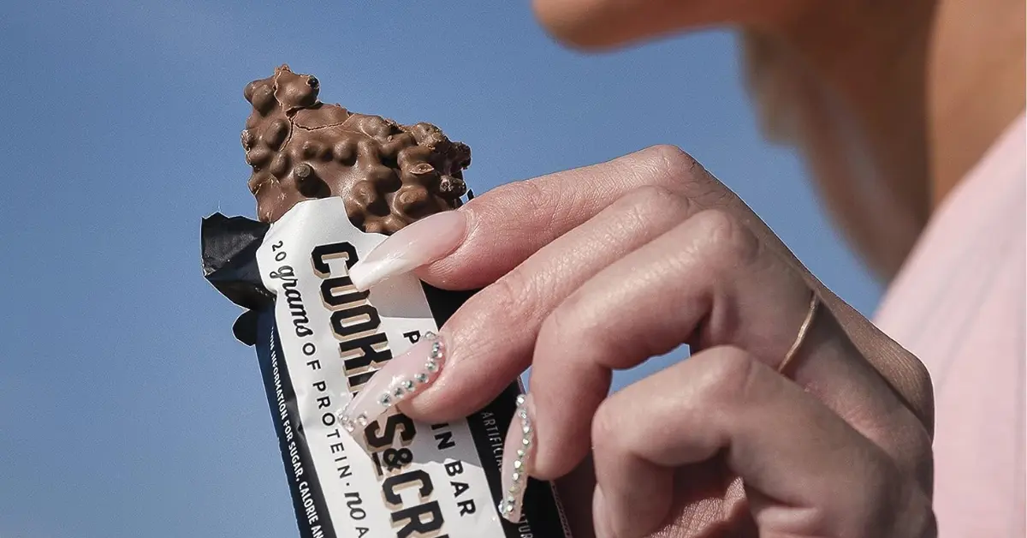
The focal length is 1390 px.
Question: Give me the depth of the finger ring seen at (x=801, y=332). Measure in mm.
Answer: 282

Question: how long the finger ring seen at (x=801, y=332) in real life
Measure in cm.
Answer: 1.7

